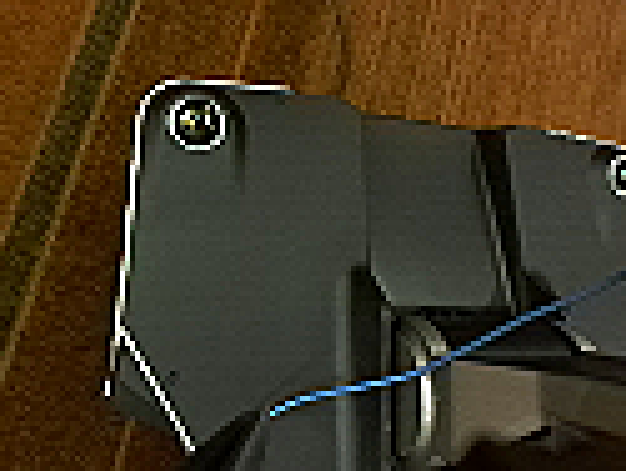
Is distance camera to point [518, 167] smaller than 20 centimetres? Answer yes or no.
No.

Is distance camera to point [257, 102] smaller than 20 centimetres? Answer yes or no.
No.

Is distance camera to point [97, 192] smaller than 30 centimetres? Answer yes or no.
No.

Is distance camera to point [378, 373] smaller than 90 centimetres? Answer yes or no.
Yes.

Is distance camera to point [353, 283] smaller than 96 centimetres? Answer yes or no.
Yes.

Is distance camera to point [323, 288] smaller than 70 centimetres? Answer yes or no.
Yes.

